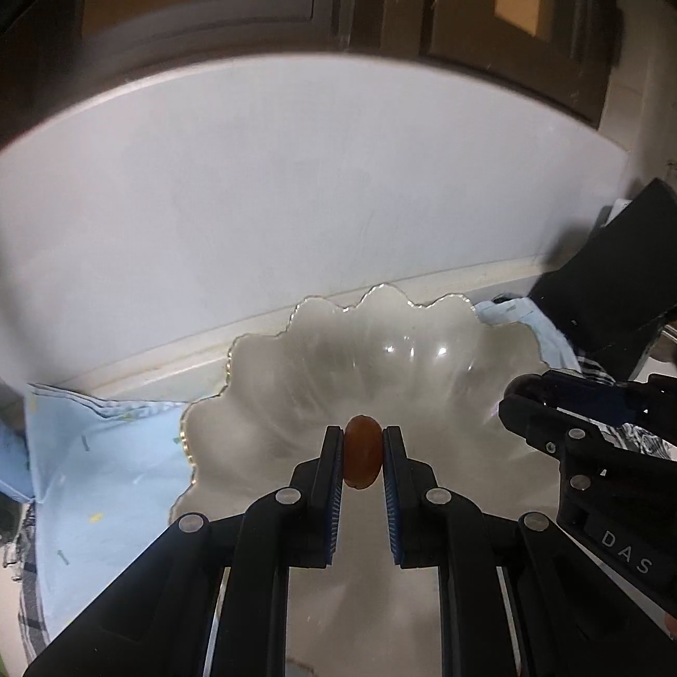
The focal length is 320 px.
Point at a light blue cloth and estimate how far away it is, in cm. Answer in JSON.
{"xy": [110, 468], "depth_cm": 18.5}
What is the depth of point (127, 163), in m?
0.114
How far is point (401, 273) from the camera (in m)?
0.276
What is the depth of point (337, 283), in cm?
25.2
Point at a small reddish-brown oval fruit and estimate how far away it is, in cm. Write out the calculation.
Pixel: (364, 436)
Edges: (361, 488), (364, 415)
Span in the image = sqrt((364 - 361)^2 + (488 - 415)^2) = 73 px
Actual span: about 2.8 cm
Distance = focal length * actual span / span in the image = 320 * 2.8 / 73 = 12.3 cm
